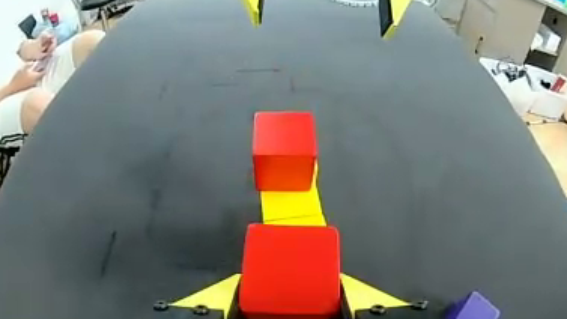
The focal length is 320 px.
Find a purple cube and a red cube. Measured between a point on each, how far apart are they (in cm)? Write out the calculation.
Purple cube: at (473, 318), depth ≈ 17.3 cm
Red cube: at (285, 136), depth ≈ 15.5 cm
Offset across the image ≈ 17.8 cm
Depth offset = 17.3 - 15.5 = 1.8 cm
Total distance = √(offset across the image² + depth offset²) = √(17.8² + 1.8²) = 17.9 cm
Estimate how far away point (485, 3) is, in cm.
151.8
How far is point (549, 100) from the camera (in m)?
1.553
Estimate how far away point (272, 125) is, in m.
0.159
